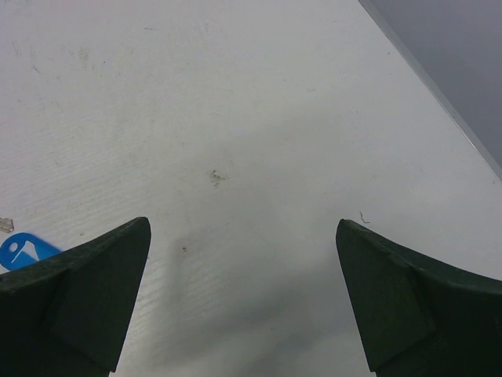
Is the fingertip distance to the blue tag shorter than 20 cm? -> yep
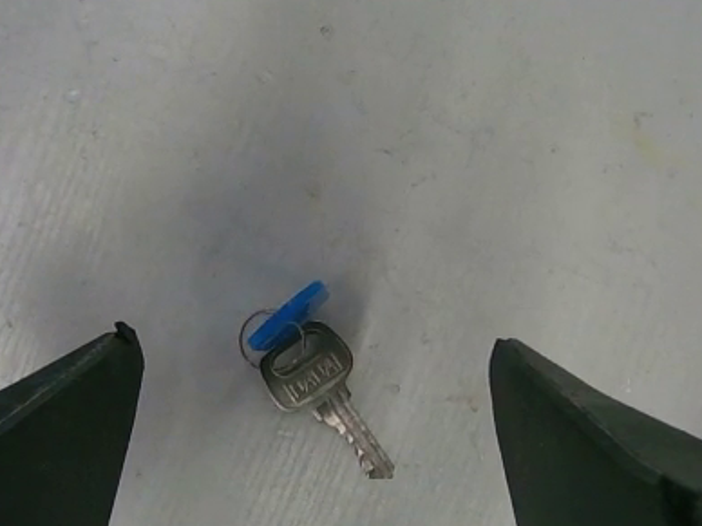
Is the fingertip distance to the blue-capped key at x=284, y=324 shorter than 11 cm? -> yep
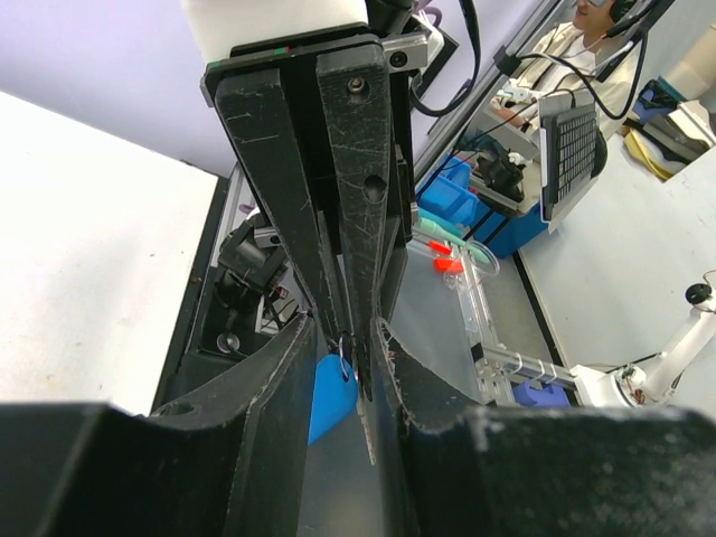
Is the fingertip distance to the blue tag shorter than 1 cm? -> nope
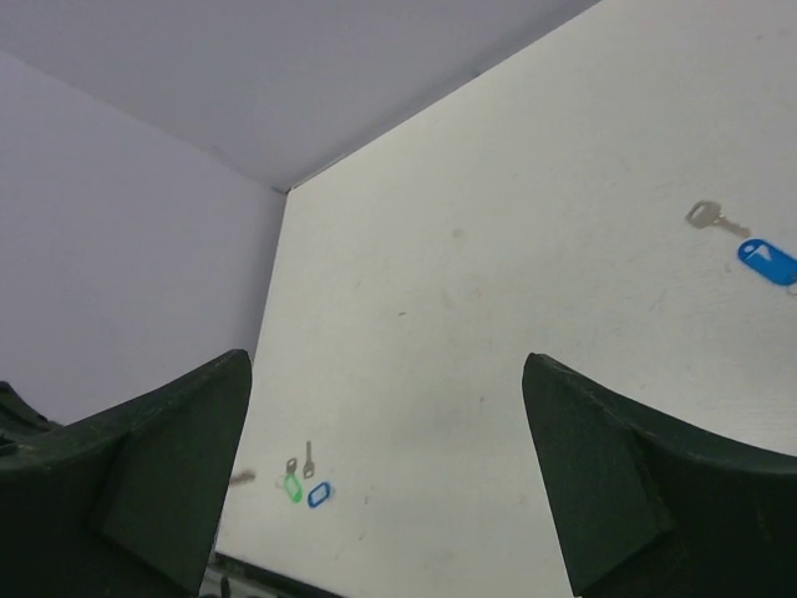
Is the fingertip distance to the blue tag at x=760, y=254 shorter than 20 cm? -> nope
